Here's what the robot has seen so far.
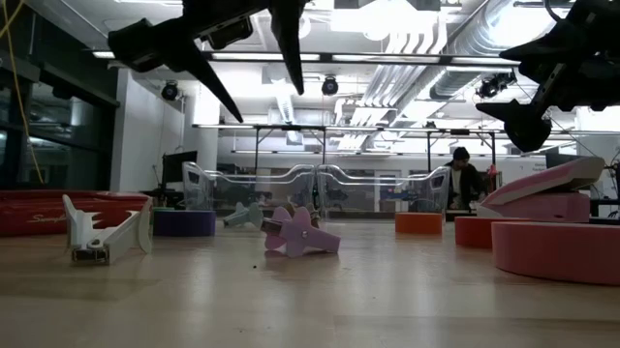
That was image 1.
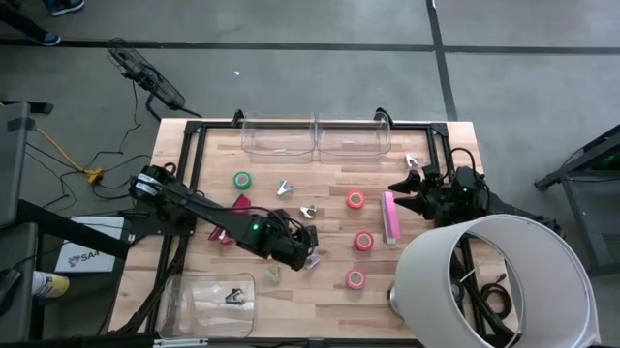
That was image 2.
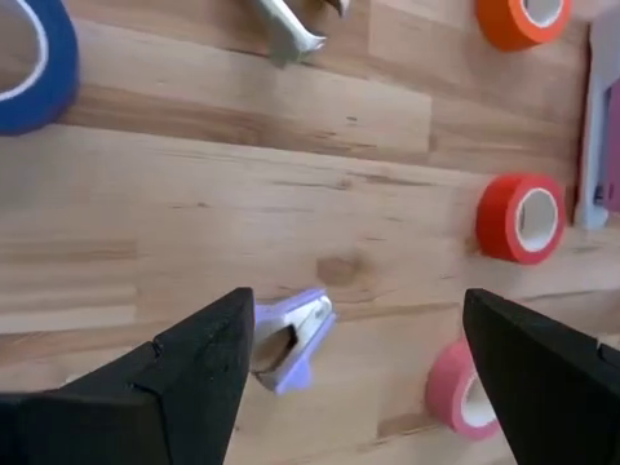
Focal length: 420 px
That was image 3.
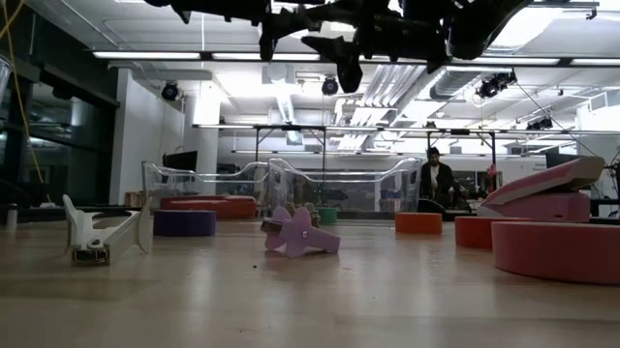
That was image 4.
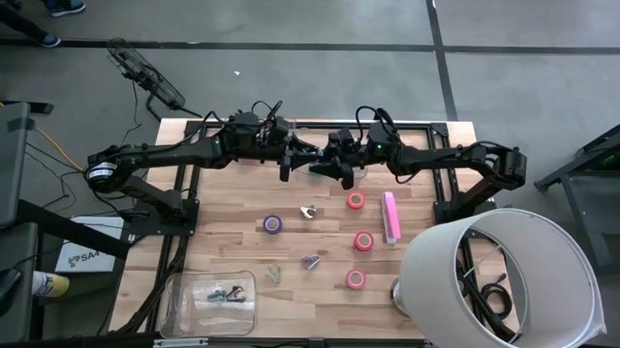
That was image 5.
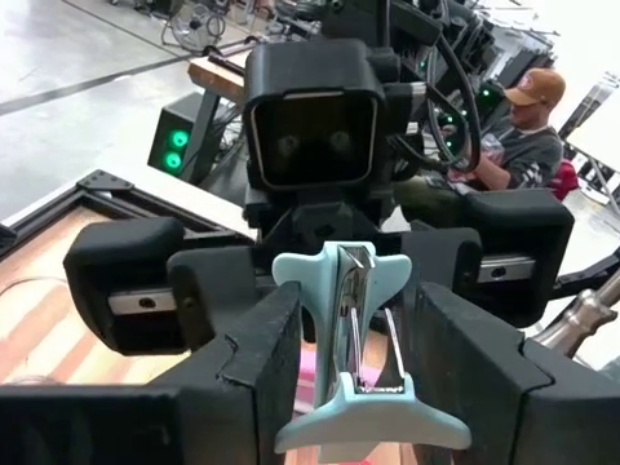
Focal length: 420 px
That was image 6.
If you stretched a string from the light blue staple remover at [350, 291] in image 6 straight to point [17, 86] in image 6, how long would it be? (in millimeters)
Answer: Estimated: 3333 millimetres.
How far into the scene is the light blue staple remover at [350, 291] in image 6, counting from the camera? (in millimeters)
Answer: 100 millimetres, roughly.
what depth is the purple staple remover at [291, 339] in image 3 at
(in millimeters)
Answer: The depth is 220 millimetres.
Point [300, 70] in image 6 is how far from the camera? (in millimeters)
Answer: 147 millimetres or so.
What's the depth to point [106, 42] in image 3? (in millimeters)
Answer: Close to 178 millimetres.
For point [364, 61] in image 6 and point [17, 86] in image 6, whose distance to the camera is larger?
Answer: Point [17, 86] in image 6 lies farther out.
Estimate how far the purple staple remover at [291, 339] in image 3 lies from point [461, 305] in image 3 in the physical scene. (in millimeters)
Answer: That's roughly 137 millimetres.
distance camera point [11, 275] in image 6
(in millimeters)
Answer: Around 462 millimetres.
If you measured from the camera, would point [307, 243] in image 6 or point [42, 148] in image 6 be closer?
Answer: That would be point [307, 243] in image 6.
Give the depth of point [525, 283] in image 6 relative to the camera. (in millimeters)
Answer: I'd say 172 millimetres.
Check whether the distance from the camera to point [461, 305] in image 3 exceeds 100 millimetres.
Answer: yes
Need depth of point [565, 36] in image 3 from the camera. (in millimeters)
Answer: Maybe 305 millimetres.
